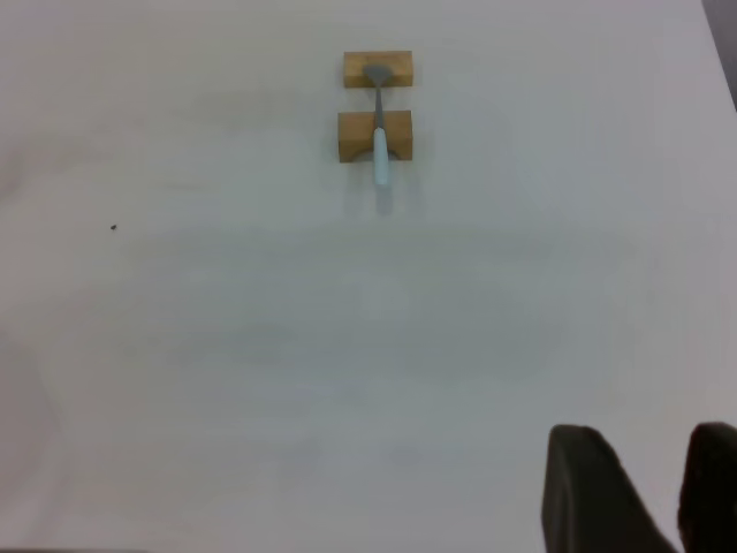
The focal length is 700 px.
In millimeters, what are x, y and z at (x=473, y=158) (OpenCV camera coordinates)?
(93, -105, 590)

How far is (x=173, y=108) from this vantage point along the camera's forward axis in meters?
0.62

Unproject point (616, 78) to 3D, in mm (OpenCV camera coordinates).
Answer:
(227, -183, 632)

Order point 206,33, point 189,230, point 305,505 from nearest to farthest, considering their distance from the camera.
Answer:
1. point 305,505
2. point 189,230
3. point 206,33

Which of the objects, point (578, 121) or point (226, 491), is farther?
point (578, 121)

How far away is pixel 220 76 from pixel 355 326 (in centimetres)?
28.1

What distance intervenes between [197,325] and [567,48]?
41.9cm

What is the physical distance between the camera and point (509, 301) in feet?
1.72

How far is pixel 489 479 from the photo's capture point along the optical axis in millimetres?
459

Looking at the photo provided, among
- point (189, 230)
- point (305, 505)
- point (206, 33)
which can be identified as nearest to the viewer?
point (305, 505)

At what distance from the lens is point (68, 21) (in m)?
0.68

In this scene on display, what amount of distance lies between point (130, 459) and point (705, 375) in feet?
1.30

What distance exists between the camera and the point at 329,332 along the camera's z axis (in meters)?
0.51

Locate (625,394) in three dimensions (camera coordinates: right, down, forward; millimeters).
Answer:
(181, 77, 487)

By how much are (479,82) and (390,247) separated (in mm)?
193

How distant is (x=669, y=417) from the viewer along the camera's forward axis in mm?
478

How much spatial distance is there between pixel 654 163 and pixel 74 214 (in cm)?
47.5

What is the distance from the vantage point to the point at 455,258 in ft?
1.78

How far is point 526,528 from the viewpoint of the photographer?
444 millimetres

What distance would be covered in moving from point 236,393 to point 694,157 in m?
0.42

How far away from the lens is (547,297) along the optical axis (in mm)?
524

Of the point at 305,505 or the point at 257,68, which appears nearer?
the point at 305,505

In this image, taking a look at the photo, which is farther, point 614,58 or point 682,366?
point 614,58
